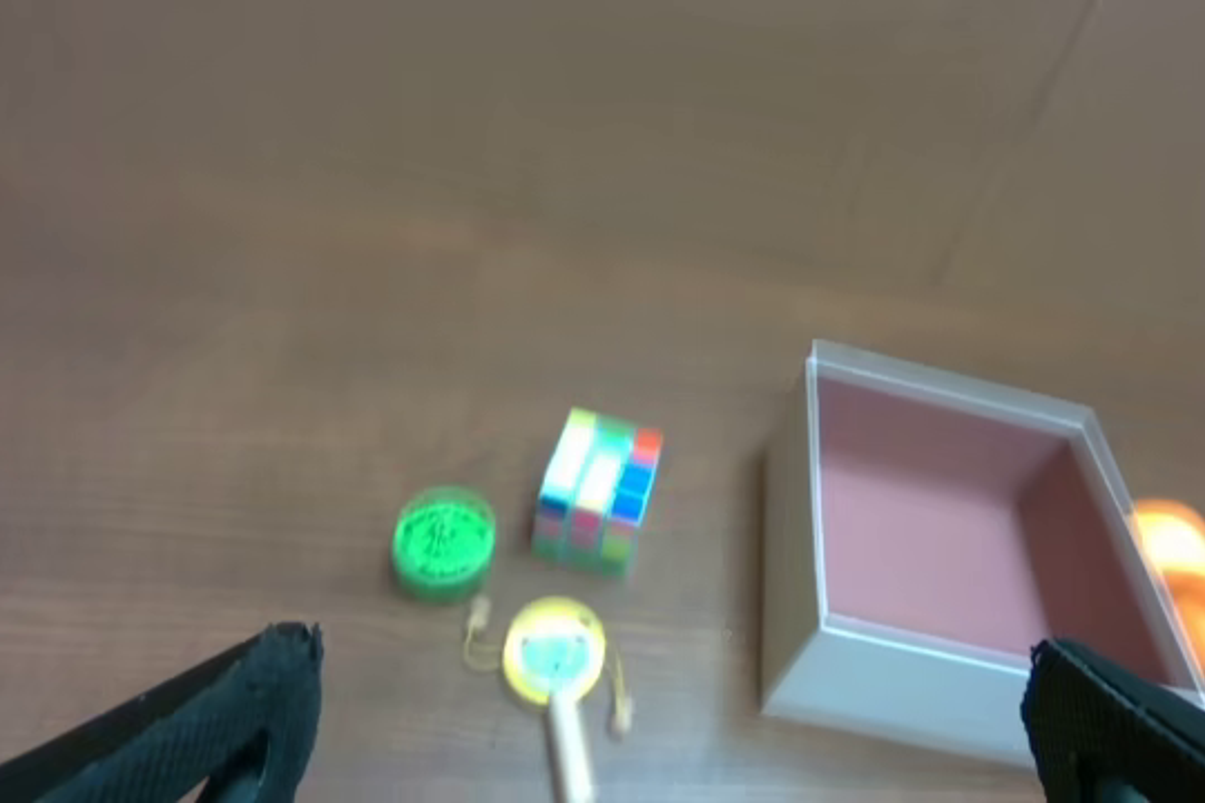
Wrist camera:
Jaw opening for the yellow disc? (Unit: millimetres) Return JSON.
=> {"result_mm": 50}
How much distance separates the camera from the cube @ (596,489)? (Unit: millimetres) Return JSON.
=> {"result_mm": 384}
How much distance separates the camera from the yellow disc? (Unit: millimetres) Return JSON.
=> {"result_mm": 362}
